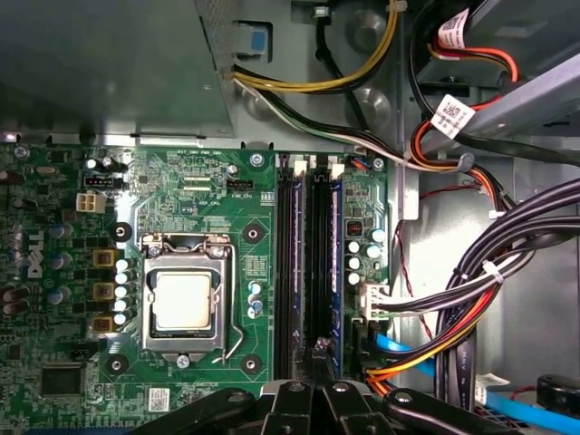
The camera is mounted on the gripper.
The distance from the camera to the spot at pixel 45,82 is 142 millimetres.
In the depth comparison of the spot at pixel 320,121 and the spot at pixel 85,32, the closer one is the spot at pixel 85,32.
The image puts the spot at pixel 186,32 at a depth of 104 millimetres.
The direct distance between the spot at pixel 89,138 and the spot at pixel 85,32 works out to 123 millimetres.
